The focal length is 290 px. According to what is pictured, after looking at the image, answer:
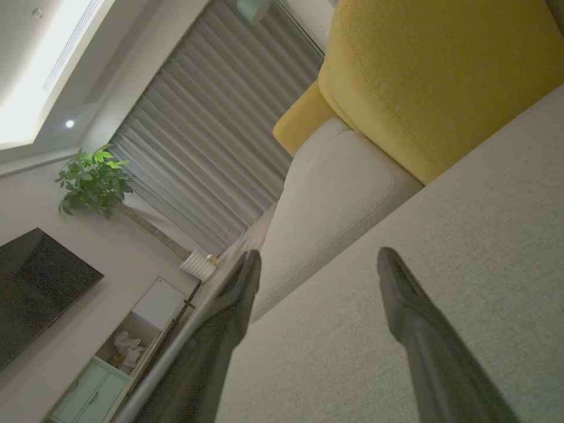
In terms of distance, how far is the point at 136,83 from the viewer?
3.792m

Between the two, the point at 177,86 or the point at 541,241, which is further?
the point at 177,86

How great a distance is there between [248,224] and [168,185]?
3.972ft

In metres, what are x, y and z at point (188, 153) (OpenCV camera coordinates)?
(-1.227, -0.771, 4.083)

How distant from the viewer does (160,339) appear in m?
2.559

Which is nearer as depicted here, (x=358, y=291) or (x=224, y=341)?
(x=224, y=341)

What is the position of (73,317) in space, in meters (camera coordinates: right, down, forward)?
(-1.786, 0.912, 2.570)

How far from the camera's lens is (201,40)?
3600mm

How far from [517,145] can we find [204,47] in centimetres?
395.6

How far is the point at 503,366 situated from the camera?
165 millimetres

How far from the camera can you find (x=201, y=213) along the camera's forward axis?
14.330 ft

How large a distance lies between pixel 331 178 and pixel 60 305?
267.2cm

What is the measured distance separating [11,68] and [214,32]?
1.959 metres

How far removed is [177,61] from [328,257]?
12.579 ft

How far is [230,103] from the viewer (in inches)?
149.41

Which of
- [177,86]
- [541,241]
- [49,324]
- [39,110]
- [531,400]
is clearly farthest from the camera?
[177,86]

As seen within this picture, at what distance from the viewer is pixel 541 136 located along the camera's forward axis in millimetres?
297

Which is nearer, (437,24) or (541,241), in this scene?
(541,241)

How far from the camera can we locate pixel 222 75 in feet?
12.127

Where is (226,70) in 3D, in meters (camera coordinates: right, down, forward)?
(-0.651, -1.677, 3.673)

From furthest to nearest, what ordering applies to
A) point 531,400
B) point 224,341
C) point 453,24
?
point 453,24, point 531,400, point 224,341

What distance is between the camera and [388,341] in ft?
0.821

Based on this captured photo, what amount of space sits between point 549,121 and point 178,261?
3.985 m
